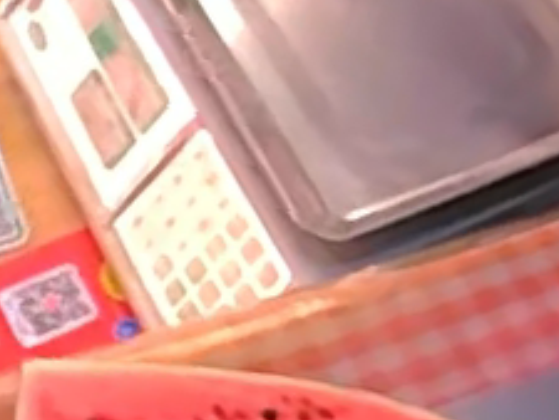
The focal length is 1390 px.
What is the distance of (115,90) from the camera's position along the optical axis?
851mm

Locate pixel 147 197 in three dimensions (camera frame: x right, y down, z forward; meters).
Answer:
(-0.075, -0.007, 0.803)

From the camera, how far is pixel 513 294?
0.641 metres

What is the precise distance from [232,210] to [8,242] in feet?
0.541

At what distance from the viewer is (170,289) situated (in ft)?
2.588

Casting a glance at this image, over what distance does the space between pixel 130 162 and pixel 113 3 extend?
11.1cm

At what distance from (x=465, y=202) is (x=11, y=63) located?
34.3 cm

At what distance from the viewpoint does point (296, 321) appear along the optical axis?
0.630m

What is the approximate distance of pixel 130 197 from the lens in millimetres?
811

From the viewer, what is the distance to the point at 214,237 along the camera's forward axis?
0.777 metres

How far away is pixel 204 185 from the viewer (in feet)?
2.557

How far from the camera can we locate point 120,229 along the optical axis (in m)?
0.811

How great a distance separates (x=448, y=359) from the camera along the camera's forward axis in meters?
0.621

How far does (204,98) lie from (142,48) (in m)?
0.082

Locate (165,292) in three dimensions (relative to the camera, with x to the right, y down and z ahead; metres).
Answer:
(-0.063, 0.046, 0.790)

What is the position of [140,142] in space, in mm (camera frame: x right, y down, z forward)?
(-81, -40, 827)

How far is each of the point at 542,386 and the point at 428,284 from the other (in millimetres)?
71
